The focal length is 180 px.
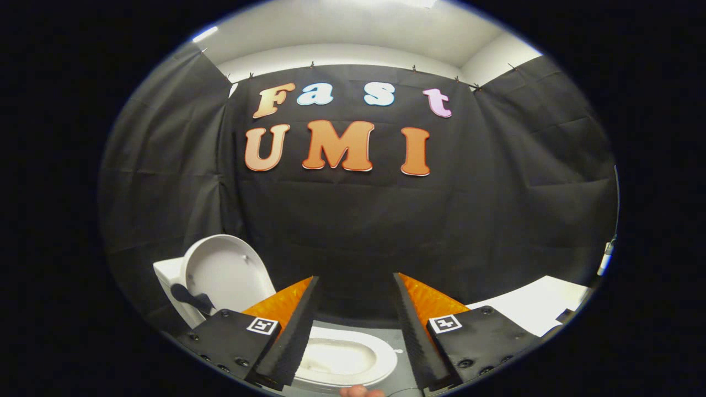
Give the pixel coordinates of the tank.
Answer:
(168, 274)

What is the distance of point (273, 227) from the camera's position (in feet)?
3.460

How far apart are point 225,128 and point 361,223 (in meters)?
1.315

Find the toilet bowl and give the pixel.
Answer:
(345, 358)

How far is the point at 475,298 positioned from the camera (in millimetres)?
898

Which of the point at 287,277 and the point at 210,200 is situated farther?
the point at 287,277

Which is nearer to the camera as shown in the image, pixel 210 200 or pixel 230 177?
pixel 210 200

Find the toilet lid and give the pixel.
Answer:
(223, 273)

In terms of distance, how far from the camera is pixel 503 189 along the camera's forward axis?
0.867 metres

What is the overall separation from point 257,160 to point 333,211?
0.657 m

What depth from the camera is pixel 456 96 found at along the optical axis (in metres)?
0.970

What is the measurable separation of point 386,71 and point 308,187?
1.182 meters

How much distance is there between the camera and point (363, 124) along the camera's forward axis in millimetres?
984

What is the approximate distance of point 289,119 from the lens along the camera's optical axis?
3.290ft

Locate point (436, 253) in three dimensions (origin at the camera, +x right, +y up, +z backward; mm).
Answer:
(479, -362, -968)

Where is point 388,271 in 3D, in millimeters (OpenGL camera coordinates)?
(183, -489, -998)

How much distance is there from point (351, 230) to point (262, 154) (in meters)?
0.808

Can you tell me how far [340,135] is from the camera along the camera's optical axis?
991 mm

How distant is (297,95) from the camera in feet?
3.304
